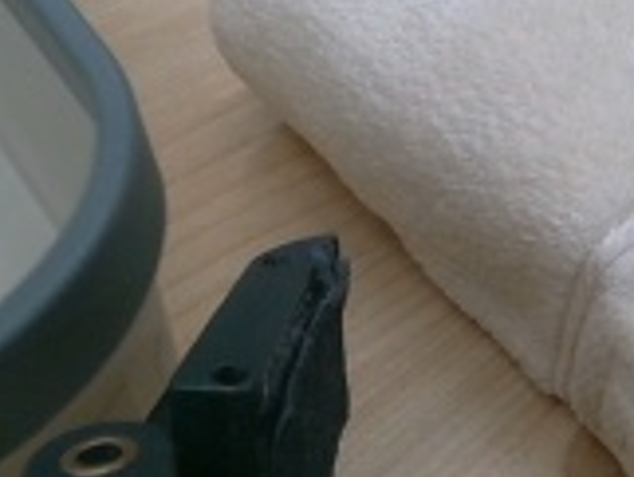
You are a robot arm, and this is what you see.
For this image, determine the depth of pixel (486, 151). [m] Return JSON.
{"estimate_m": 0.154}
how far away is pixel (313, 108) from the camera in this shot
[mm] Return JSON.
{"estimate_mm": 187}
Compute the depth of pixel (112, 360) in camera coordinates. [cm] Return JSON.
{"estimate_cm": 10.2}
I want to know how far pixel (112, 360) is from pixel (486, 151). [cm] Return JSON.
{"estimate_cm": 8.1}
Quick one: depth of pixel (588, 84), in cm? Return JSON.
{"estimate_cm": 15.1}
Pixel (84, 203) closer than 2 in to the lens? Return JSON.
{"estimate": false}
